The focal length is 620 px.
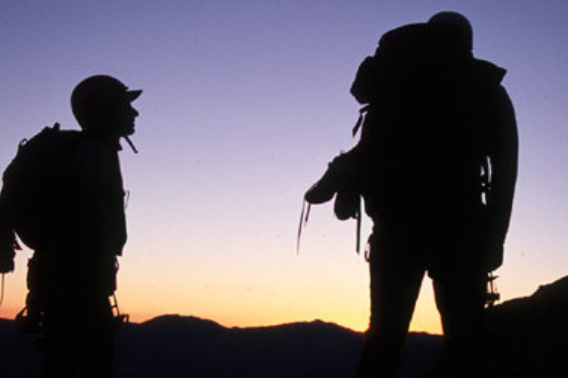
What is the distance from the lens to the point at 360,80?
3064 millimetres

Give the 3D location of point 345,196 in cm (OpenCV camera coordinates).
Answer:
(31, 4, 313)

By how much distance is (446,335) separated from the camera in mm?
2715

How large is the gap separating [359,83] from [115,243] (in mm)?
1569

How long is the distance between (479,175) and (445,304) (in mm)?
604

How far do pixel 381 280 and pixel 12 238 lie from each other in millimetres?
2293

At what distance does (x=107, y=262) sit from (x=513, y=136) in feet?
7.02

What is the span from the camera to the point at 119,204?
3.44m

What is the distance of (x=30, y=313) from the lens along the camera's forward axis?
3482 millimetres

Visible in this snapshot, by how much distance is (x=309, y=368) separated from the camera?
77.7 metres

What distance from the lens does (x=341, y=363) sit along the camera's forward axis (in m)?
79.4

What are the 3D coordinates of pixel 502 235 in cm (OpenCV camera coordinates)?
(97, 21, 278)

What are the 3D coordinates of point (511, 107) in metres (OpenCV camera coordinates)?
(1.02, -0.37, 2.81)

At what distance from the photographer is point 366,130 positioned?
301cm

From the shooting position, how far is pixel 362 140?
3.02 meters

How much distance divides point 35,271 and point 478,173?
241cm

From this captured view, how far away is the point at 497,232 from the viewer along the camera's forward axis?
276 cm
